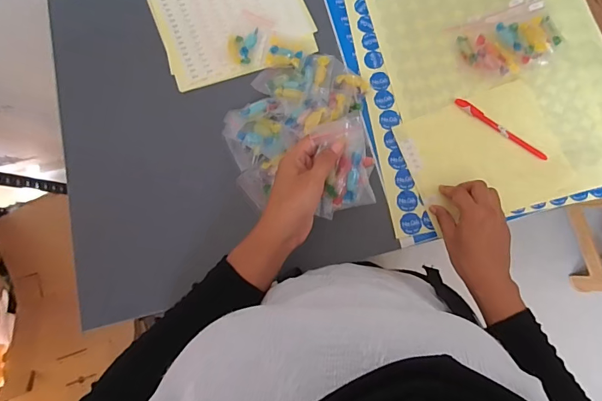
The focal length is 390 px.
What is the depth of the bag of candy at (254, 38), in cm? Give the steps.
Endpoints: (252, 12), (242, 66)
True size ≈ 7.9 cm
Size in pixels = √((252 − 242)² + (66 − 12)²) = 55 px
Depth = focal length × true size / size in pixels = 390 × 7.9 / 55 = 56.0 cm
